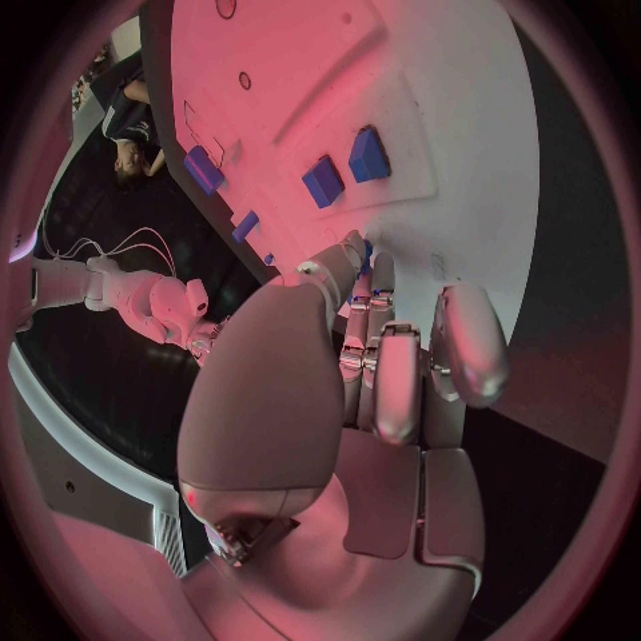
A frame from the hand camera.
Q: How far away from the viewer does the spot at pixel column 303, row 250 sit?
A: 23.0 cm
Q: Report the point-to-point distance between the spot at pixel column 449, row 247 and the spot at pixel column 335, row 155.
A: 8.4 cm
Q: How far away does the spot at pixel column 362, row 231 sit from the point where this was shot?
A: 13.8 cm
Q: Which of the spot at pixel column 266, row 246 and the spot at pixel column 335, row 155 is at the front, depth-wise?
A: The spot at pixel column 335, row 155
